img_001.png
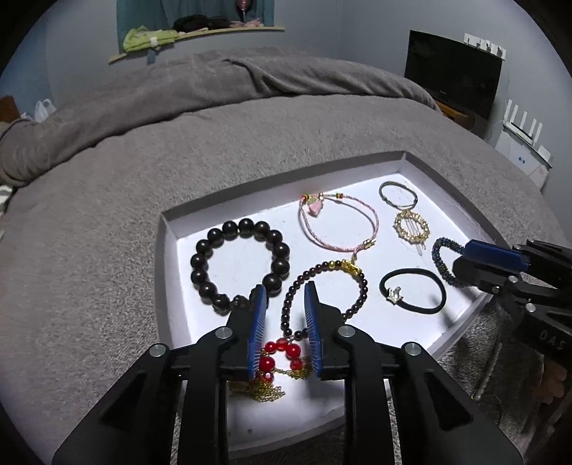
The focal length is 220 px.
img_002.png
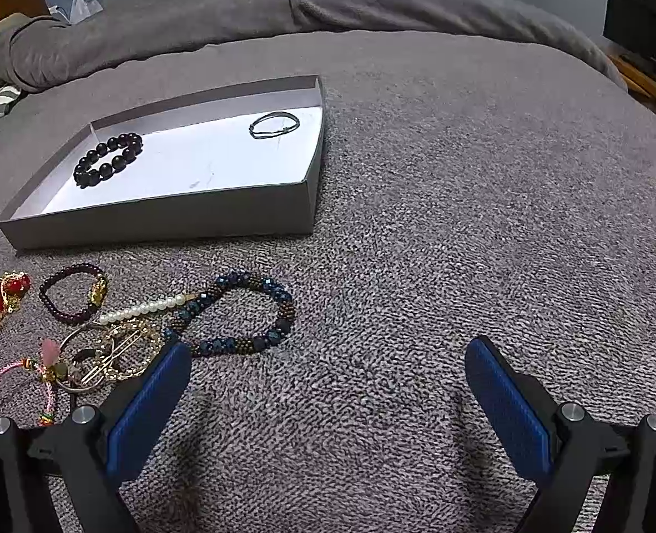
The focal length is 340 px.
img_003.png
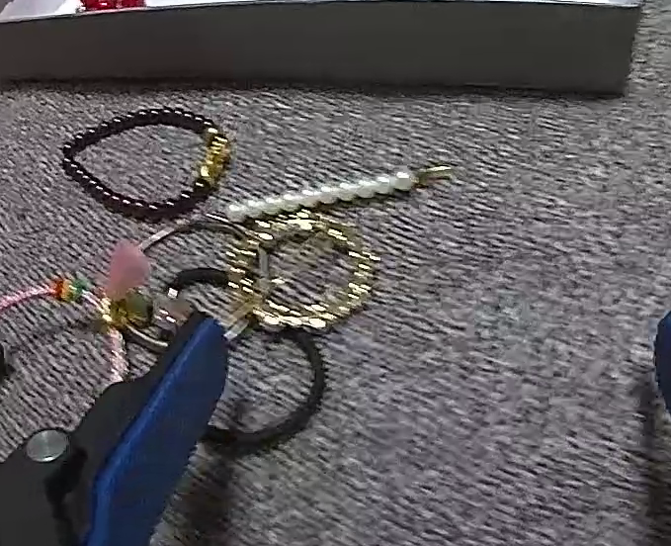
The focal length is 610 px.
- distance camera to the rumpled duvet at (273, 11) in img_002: 57.1cm
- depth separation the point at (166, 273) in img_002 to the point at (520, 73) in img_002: 20.5cm
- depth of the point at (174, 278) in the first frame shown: 15.9cm
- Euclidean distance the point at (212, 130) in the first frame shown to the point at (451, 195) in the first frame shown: 39.7cm
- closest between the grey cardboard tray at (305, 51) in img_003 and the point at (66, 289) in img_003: the point at (66, 289) in img_003
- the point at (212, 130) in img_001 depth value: 36.3cm
